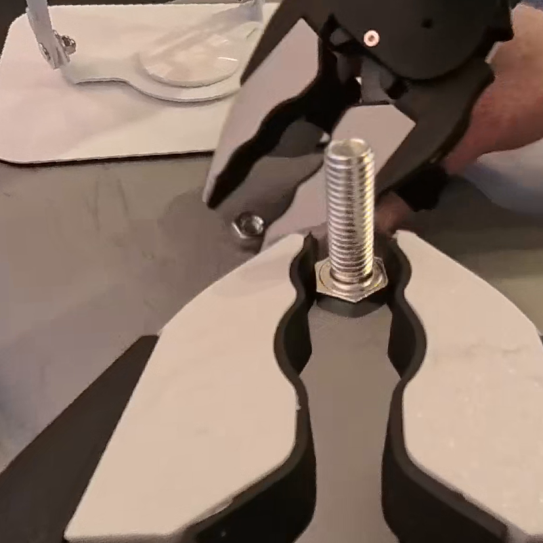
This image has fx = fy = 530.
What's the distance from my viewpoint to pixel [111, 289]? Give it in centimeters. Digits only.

25.0

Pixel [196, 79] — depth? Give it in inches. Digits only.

13.1

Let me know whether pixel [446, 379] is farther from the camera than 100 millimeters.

No

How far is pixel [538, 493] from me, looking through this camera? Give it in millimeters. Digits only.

62

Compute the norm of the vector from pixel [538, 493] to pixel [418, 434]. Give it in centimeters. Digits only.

1.7

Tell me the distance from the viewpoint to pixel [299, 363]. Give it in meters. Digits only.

0.108

